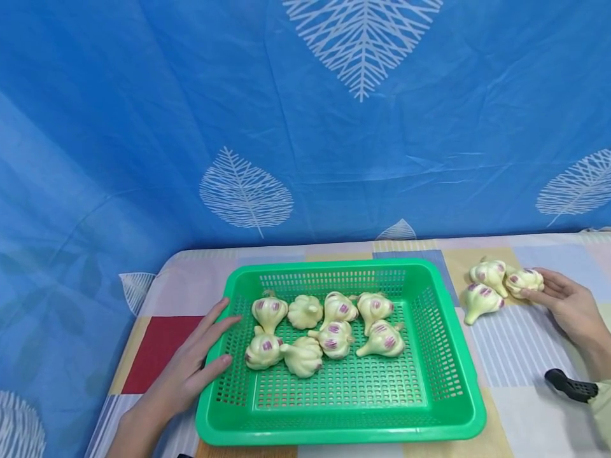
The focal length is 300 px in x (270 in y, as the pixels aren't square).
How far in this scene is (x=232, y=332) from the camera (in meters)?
0.46

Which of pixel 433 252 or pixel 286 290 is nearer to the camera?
pixel 286 290

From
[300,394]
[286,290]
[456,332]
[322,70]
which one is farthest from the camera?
[286,290]

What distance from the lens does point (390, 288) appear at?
549 millimetres

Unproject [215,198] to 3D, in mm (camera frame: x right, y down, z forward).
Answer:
(-163, -62, 553)

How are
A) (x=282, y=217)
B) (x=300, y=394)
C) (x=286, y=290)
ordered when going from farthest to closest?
(x=282, y=217), (x=286, y=290), (x=300, y=394)

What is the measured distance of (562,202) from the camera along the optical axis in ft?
1.83

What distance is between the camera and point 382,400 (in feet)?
1.45

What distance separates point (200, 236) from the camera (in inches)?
26.44

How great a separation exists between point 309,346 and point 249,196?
30.1 centimetres

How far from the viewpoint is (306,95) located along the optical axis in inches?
14.94

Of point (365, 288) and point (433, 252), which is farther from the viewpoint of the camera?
point (433, 252)

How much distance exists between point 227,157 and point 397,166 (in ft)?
0.90

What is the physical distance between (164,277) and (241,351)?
27.7cm

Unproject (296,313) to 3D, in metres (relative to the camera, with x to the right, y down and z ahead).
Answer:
(-0.015, 0.158, 0.503)

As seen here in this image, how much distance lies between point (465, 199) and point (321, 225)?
286 millimetres

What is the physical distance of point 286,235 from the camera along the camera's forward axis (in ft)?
2.16

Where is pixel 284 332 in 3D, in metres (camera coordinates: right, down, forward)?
(-0.036, 0.204, 0.530)

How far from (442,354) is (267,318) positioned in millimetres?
278

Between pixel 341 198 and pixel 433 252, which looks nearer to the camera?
pixel 341 198

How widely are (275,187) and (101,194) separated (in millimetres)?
282

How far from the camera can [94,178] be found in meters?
0.48

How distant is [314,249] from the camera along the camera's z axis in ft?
2.10
